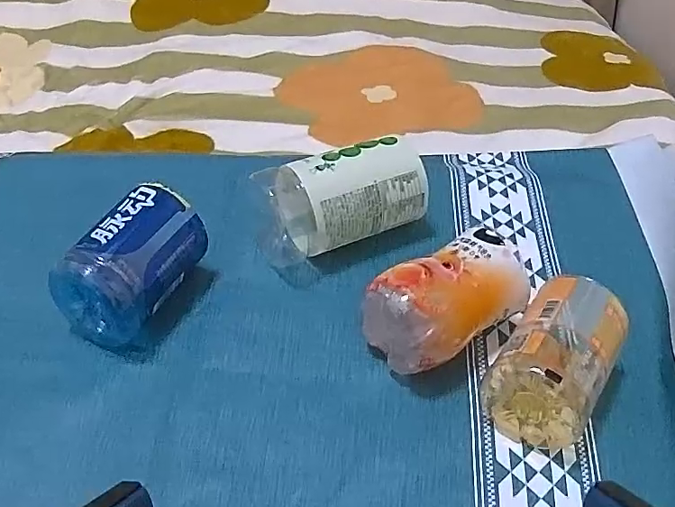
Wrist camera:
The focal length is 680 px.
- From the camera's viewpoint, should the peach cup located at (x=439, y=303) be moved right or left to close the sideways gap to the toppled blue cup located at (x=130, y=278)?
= left
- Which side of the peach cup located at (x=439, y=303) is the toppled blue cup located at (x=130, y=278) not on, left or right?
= right
